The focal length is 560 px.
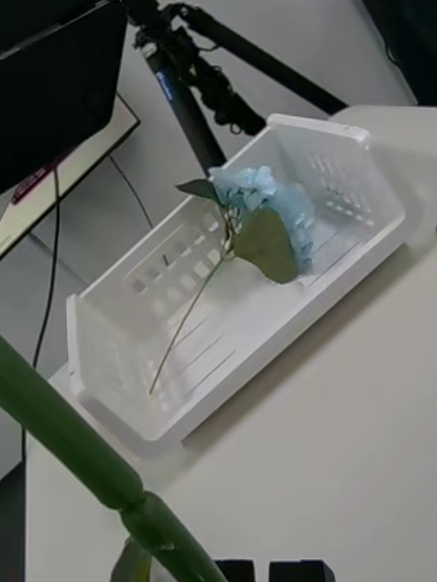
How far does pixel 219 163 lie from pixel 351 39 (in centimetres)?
152.6

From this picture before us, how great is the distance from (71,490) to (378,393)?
386 millimetres

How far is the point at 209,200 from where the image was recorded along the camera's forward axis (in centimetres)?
72.3

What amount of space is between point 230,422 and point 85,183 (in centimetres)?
179.0

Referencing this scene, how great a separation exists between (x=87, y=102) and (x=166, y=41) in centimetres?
100.0

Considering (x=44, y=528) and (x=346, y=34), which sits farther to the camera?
(x=346, y=34)

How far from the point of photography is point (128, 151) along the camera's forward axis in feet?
7.155

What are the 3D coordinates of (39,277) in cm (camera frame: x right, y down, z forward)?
(-70.1, -5.2, 223.1)

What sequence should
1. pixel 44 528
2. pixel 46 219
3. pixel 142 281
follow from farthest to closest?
1. pixel 46 219
2. pixel 142 281
3. pixel 44 528

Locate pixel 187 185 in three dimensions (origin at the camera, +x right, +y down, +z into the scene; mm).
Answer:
(-36, -128, 684)

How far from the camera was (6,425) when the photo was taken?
7.968ft

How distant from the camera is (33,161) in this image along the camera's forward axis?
11.2cm

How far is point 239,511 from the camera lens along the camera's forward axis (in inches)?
17.68

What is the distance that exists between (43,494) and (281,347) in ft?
1.203

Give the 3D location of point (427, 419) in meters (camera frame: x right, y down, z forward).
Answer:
(0.150, 0.092, 0.391)

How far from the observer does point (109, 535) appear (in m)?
0.539

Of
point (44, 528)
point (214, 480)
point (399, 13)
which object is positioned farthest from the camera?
point (399, 13)

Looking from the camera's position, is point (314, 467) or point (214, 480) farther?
point (214, 480)

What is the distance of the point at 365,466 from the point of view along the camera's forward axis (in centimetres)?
39.8

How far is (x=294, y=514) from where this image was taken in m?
0.410

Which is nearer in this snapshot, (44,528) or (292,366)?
(292,366)

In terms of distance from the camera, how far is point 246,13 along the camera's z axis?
2165 millimetres

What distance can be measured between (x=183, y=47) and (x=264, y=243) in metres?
0.590
